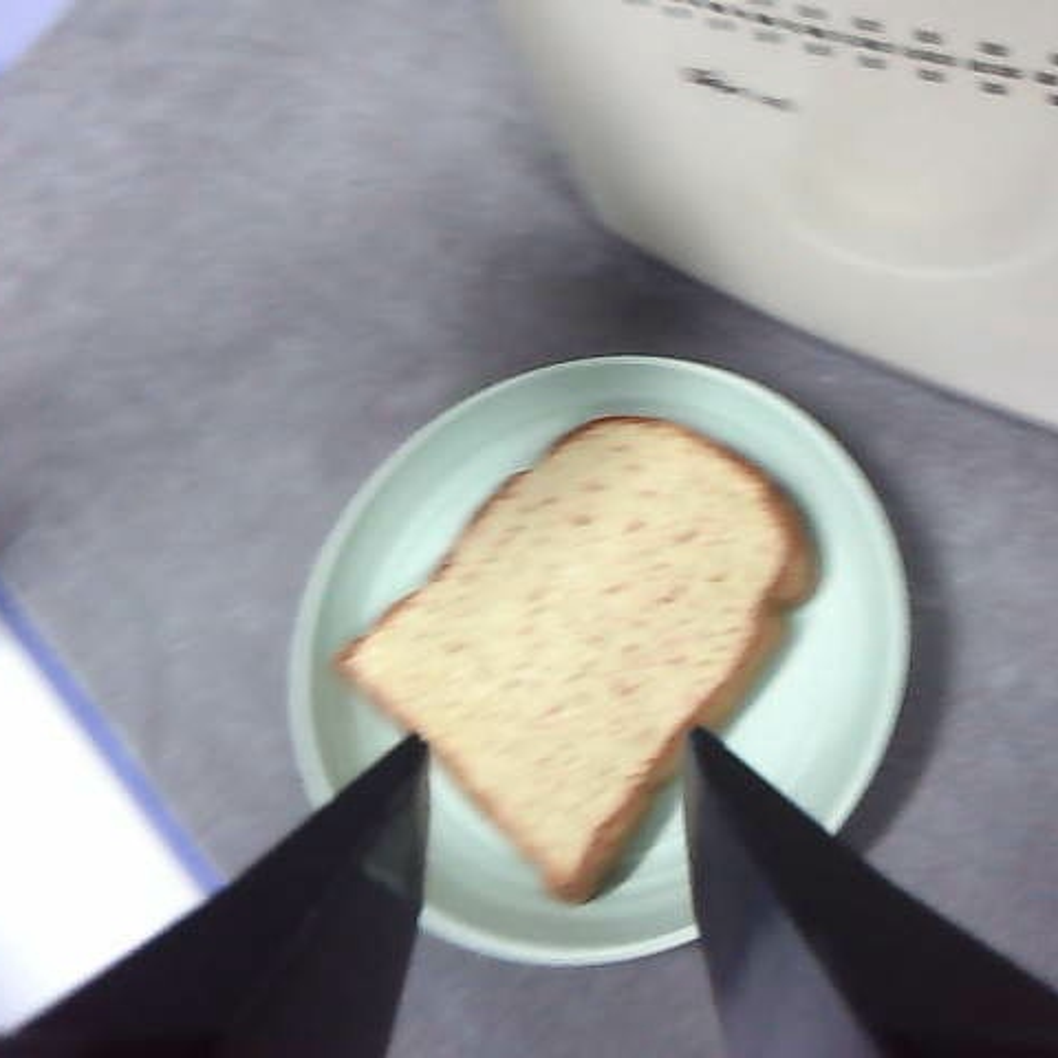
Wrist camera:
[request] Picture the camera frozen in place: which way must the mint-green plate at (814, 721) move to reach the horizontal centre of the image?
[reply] Left.
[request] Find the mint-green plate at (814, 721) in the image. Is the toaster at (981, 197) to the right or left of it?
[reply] Right.
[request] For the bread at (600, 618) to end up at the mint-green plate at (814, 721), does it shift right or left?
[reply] Right.
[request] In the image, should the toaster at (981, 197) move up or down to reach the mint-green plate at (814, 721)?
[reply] Down.
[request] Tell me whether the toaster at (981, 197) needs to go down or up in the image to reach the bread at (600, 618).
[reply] Down.
